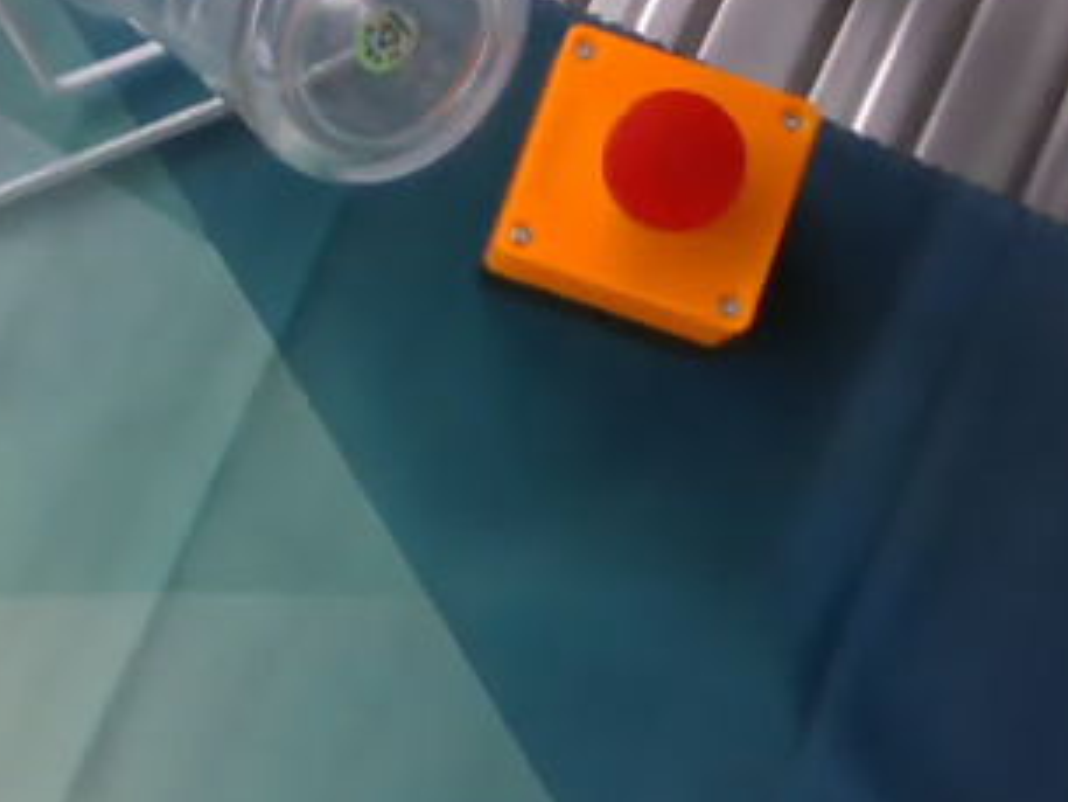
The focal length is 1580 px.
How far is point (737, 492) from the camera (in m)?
0.52
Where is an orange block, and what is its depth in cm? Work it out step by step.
Location: (667, 152)
Opposite edges: (525, 143), (783, 233)
Span in the image = √((783 - 525)² + (233 - 143)²) = 273 px
Real span ≈ 8.0 cm
Distance from the camera = focal length × real span / span in the image = 1580 × 8.0 / 273 = 46.3 cm
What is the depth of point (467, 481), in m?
0.52
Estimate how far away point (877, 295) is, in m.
0.53
